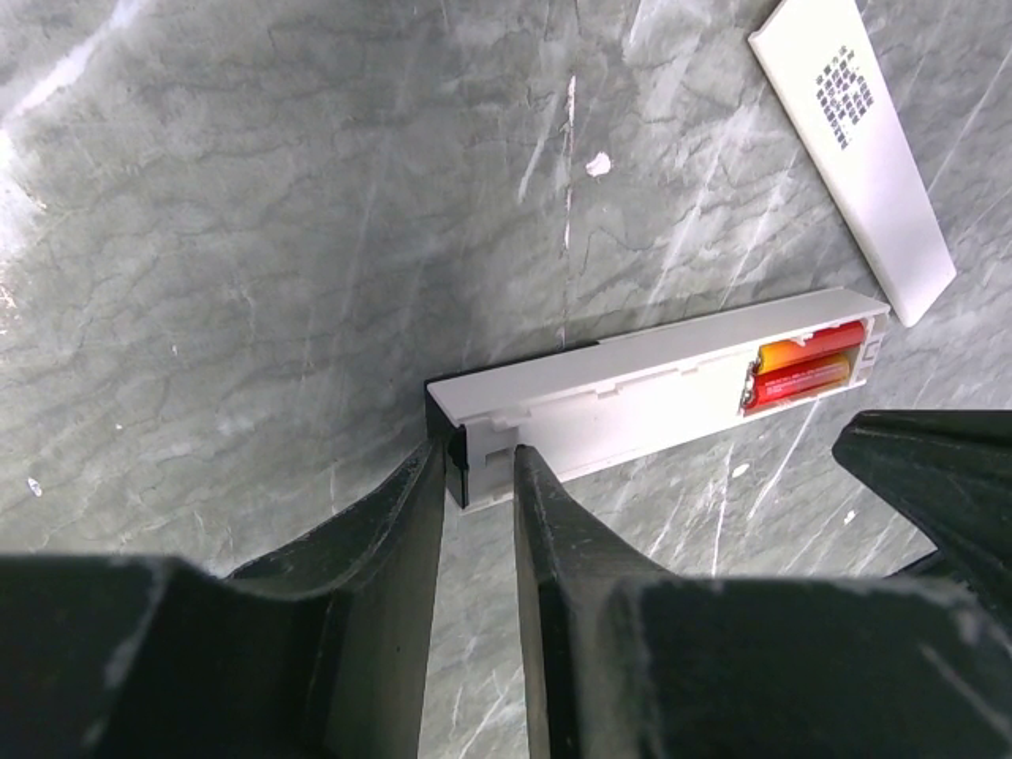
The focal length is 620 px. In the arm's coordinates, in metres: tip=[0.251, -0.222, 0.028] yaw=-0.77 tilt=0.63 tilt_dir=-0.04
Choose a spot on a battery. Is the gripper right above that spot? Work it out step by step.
Battery: at (781, 354)
Where the gripper would land: (479, 456)
Offset right in the picture ≈ 0.094 m
Offset up in the picture ≈ 0.009 m
Picture right, in the arm's axes = (cos(yaw), sin(yaw)) = (cos(-0.77), sin(-0.77)) = (0.718, -0.696)
Picture up, in the arm's axes = (-sin(yaw), cos(yaw)) = (0.696, 0.718)
Move = offset right × picture right + offset up × picture up = 0.094 × (0.718, -0.696) + 0.009 × (0.696, 0.718) = (0.074, -0.059) m
New position = tip + move = (0.251, -0.222) + (0.074, -0.059) = (0.325, -0.281) m
Length of the move = √(0.074² + (-0.059)²) = 0.095 m
Lined up (within 0.02 m)? 0.095 ≥ 0.02, so no
